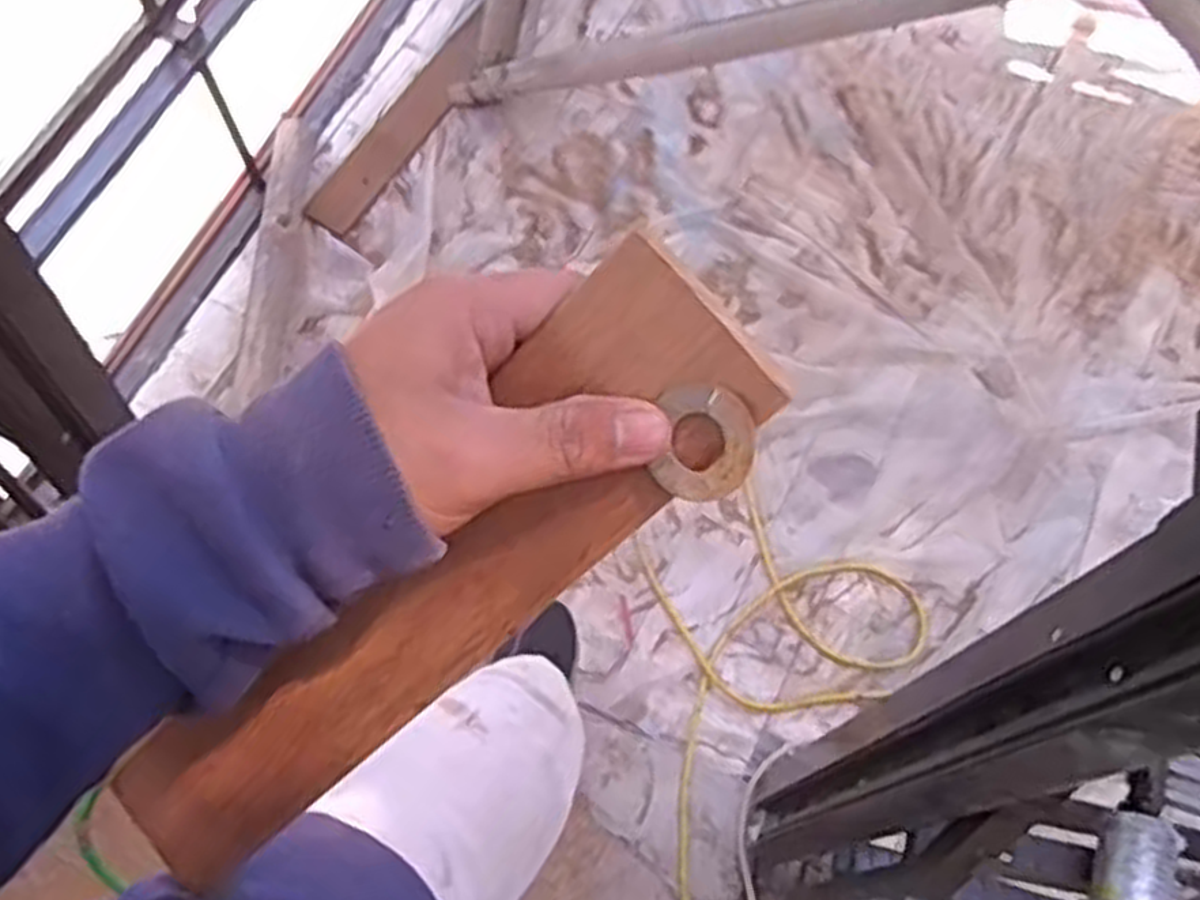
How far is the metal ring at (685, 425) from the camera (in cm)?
29.9
